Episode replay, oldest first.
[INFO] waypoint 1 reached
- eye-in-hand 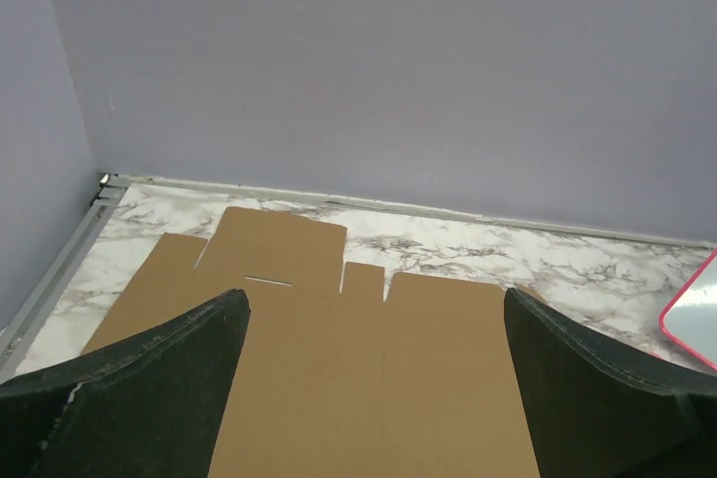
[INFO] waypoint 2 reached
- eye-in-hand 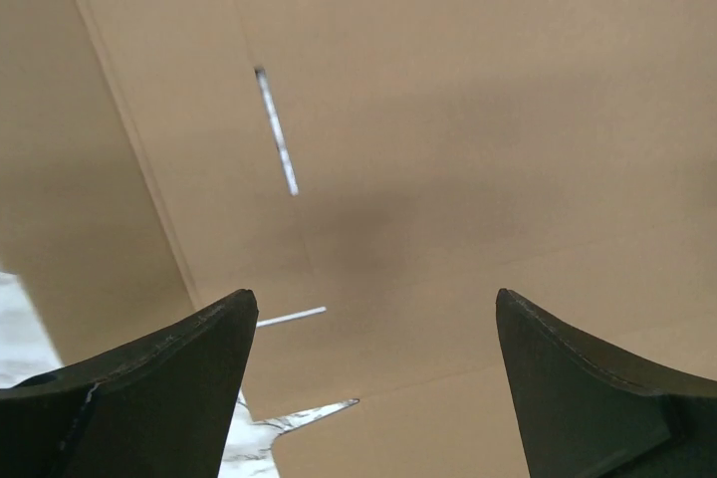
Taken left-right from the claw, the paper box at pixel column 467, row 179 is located 4.4 centimetres to the right.
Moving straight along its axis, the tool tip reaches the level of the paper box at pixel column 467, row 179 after 8.1 centimetres.
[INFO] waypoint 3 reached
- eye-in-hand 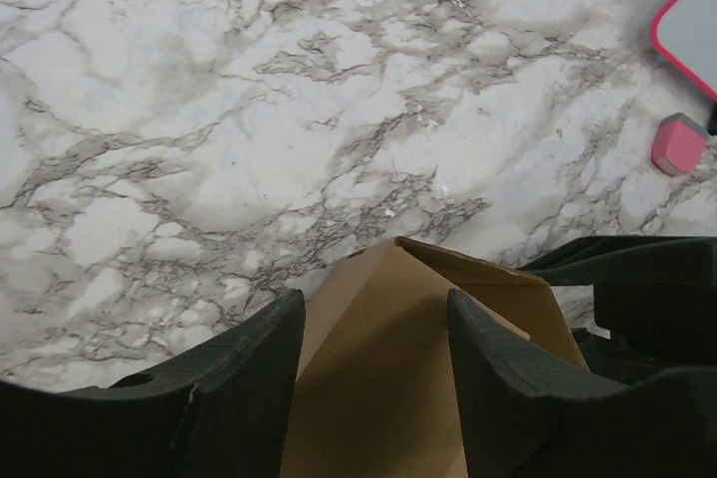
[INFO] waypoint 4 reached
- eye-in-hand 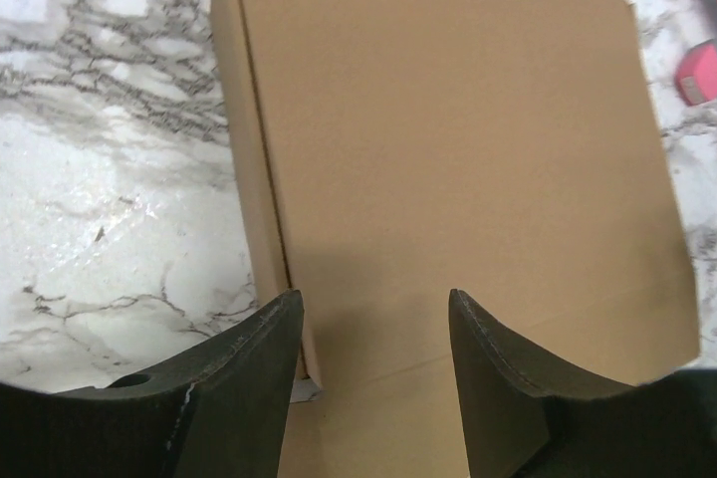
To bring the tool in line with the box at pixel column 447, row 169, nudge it right.
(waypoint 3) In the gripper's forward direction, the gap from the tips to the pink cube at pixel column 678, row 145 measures 25.9 centimetres.
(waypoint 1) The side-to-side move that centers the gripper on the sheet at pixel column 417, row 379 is 3.3 centimetres to the right.
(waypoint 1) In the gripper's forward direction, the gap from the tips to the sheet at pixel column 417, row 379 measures 11.4 centimetres.
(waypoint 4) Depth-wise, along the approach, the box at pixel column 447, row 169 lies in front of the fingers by 7.5 centimetres.
